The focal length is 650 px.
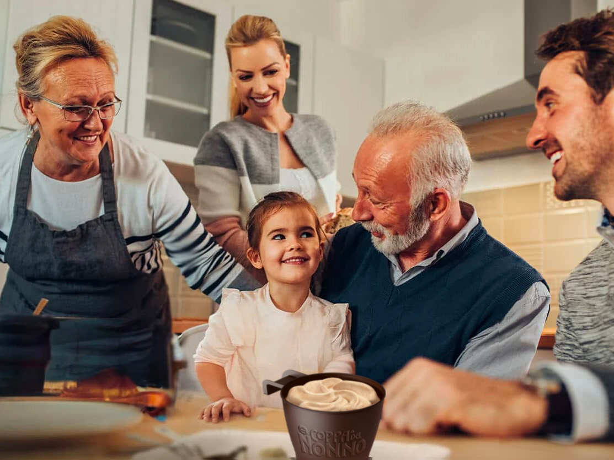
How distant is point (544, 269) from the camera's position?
3.50 ft

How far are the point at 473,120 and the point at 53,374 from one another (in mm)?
823

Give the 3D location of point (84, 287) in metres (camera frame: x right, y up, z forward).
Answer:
(-0.38, -0.10, 1.12)

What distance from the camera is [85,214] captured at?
44.1 inches

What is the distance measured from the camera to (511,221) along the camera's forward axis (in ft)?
3.69

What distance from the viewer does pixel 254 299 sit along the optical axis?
1109 millimetres

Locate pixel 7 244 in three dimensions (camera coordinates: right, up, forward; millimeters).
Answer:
(-501, -25, 1100)

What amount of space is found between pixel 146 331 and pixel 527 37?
2.67 ft

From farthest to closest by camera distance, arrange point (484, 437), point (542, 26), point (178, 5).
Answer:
1. point (178, 5)
2. point (542, 26)
3. point (484, 437)

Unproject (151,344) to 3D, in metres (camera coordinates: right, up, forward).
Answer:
(-0.26, -0.19, 1.11)

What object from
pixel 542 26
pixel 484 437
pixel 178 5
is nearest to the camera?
pixel 484 437

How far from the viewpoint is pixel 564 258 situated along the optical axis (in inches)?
41.1

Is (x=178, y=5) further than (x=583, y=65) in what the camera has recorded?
Yes

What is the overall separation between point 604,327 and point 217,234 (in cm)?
66

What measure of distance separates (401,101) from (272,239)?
330 millimetres

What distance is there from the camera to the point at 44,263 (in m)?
1.11

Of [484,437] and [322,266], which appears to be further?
[322,266]

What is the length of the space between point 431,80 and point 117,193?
602 mm

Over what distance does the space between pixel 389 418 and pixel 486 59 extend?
0.67 metres

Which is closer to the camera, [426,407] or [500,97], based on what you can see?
[426,407]

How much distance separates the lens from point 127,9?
46.3 inches

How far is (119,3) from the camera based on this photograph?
1165 millimetres

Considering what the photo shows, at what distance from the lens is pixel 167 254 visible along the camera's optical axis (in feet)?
3.86
